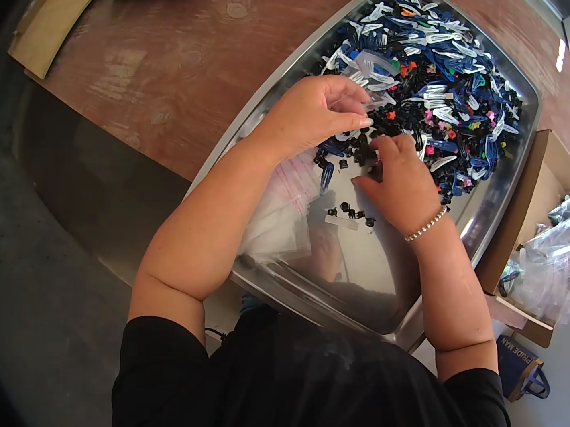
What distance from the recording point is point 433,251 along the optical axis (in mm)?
222

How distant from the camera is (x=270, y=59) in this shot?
32.7cm

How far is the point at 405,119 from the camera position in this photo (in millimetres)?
296

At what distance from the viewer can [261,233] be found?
1.075ft

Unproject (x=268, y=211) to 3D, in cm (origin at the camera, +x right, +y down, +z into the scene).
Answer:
(-2.2, -0.2, 32.4)

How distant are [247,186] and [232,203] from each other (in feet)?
0.07

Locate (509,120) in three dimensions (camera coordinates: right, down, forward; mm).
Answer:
(385, -171, 277)

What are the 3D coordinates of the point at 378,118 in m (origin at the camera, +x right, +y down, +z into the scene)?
(0.124, -0.134, 0.306)

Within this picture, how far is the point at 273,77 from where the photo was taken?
0.28m

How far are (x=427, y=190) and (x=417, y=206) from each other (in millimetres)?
25

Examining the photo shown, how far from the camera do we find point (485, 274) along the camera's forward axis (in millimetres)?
261

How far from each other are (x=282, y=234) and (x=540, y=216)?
50.8 cm

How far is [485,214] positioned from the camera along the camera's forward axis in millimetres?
302

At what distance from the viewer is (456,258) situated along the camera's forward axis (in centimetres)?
21.7

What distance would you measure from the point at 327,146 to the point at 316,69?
0.12m

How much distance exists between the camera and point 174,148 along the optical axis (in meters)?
0.34
